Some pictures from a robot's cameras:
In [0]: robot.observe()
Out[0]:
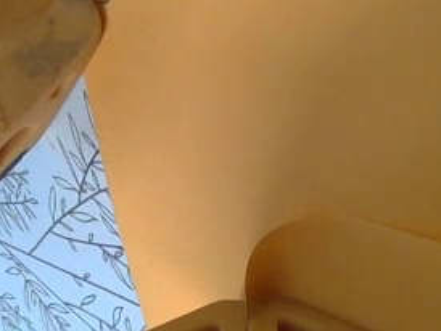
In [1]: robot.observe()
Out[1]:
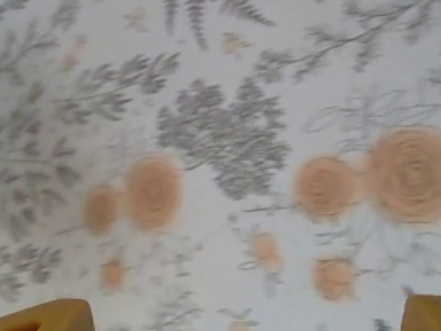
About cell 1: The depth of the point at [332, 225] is 28 cm.
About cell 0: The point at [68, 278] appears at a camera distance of 14 cm.
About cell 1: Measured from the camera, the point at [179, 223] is 34 cm away.
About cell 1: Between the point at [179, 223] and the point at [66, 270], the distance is 9 cm.
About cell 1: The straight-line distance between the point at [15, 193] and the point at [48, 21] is 12 cm.
